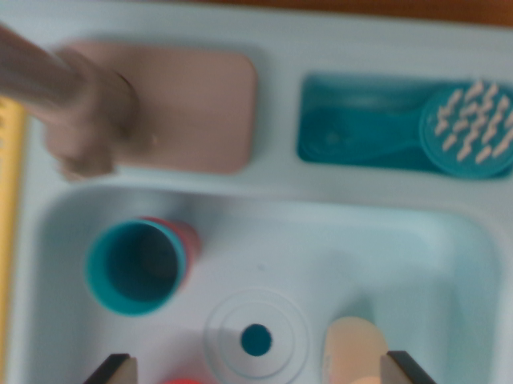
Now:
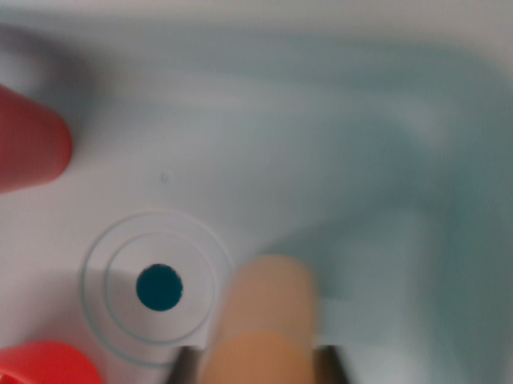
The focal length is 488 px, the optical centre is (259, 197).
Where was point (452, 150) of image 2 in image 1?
[451, 249]
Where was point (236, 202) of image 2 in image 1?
[308, 280]
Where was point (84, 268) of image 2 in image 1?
[206, 327]
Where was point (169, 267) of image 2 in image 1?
[262, 325]
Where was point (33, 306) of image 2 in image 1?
[171, 355]
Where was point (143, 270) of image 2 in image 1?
[245, 328]
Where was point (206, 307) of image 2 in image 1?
[288, 352]
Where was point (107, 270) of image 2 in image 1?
[221, 328]
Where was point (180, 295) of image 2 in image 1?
[271, 344]
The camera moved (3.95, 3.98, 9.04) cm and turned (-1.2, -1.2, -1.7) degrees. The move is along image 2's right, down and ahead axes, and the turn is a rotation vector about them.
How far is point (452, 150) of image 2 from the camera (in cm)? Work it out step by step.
Same point in image 1: (451, 249)
Lens distortion: small
With the camera's turn undone = (451, 249) rotated by (1.2, 1.2, 1.7) degrees = (461, 245)
Shift in y = 245 − 150 = 95 px
Pixels from centre = 245 − 197 = 48 px
Depth = (focal length × move down − pixels from centre × move ahead) ÷ shift = (488 × 3.98 − 48 × 9.04) ÷ 95 = (1942.24 − 433.92) ÷ 95 = 1508.32 ÷ 95 = 15.9 cm
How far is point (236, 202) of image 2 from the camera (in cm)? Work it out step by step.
Same point in image 1: (308, 280)
Lens distortion: small
With the camera's turn undone = (308, 280) rotated by (1.2, 1.2, 1.7) degrees = (316, 271)
Shift in x = 316 − 236 = 80 px
Pixels from centre = 316 − 259 = 57 px
Depth = (focal length × move right − pixels from centre × move ahead) ÷ shift = (488 × 3.95 − 57 × 9.04) ÷ 80 = (1927.6 − 515.28) ÷ 80 = 1412.32 ÷ 80 = 17.7 cm
